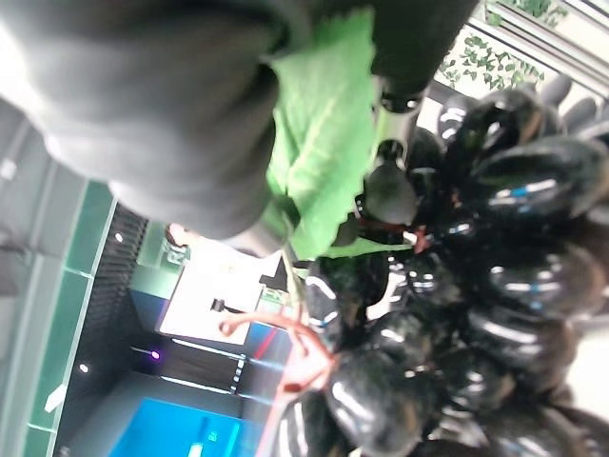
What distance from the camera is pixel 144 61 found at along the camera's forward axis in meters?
0.038

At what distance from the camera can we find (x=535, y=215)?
0.085 meters

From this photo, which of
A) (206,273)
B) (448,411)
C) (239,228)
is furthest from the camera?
(206,273)

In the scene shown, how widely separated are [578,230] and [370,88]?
0.071 m

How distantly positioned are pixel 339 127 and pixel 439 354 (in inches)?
3.07

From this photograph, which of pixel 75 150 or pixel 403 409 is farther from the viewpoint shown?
pixel 403 409

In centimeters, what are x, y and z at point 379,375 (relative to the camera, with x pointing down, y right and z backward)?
(4.3, 2.8, -9.6)

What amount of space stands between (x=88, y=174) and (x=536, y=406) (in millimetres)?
134

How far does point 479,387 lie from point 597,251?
5.1 centimetres

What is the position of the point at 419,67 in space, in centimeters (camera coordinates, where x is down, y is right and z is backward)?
(-4.5, 3.3, -7.7)

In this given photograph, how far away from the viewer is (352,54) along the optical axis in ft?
0.203

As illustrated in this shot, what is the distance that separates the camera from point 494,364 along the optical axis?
0.094 m

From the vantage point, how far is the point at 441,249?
11.0 centimetres

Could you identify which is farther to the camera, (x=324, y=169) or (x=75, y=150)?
(x=324, y=169)

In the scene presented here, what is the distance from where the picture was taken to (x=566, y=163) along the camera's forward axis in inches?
3.07

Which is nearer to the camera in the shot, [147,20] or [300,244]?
[147,20]

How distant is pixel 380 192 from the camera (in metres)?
0.098

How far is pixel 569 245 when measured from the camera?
0.267ft

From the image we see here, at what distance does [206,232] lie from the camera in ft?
0.226

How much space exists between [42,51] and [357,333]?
103mm

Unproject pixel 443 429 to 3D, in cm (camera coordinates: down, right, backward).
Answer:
(6.4, 5.2, -10.3)

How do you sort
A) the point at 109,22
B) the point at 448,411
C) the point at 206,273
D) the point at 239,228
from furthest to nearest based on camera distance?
1. the point at 206,273
2. the point at 448,411
3. the point at 239,228
4. the point at 109,22

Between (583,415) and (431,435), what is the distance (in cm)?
4.7
